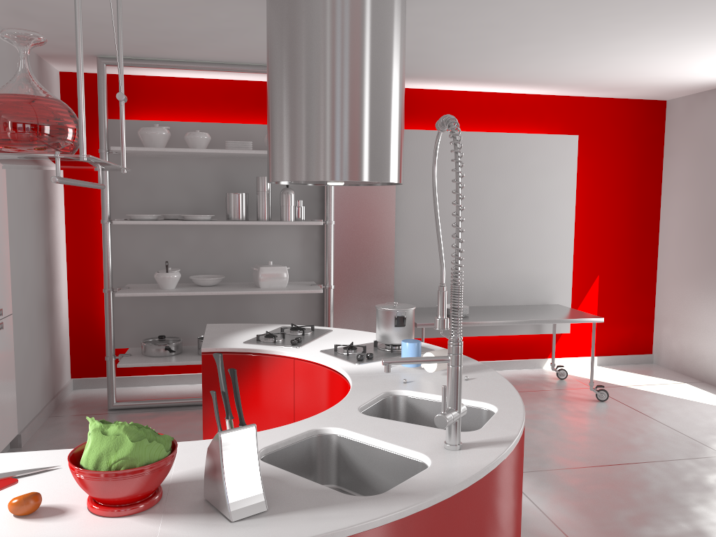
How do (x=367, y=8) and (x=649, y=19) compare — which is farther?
(x=649, y=19)

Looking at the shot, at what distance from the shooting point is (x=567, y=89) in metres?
5.53

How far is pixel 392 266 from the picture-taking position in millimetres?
5265

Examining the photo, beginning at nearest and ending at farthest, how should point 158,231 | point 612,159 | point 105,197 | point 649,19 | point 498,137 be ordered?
point 649,19 < point 105,197 < point 158,231 < point 498,137 < point 612,159

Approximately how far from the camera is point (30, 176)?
166 inches

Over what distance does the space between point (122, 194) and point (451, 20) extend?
9.32 ft

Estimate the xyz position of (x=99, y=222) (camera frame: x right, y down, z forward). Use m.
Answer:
(-2.13, -0.38, 5.12)

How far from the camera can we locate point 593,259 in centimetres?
604

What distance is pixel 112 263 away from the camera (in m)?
4.89

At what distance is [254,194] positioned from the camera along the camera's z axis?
16.6 feet

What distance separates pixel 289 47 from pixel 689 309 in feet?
15.6

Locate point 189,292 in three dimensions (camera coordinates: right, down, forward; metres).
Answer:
(-1.21, 0.17, 4.46)

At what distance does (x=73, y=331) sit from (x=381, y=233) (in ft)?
8.85

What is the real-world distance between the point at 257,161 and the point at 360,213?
939 millimetres

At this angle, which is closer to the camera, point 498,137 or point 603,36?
point 603,36

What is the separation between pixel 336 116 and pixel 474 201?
9.91 ft

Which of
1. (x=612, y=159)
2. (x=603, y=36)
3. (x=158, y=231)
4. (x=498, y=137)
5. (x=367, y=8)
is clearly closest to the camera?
(x=367, y=8)

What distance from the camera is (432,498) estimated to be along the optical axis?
1419 millimetres

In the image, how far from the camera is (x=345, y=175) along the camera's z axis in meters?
2.64

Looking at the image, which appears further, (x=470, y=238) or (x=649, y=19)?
(x=470, y=238)

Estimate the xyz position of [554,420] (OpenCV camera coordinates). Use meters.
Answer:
(1.44, 1.11, 4.54)

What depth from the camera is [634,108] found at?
596 cm

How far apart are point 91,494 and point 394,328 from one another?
1.68 metres
